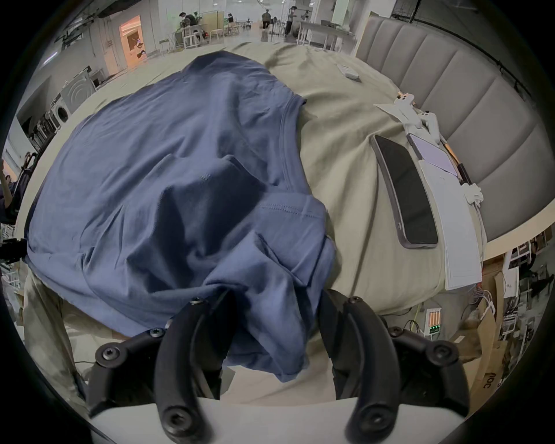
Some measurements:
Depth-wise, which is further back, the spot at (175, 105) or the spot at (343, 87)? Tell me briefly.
It's the spot at (343, 87).
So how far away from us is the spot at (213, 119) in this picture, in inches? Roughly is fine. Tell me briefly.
The depth is 7 in.
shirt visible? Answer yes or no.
yes
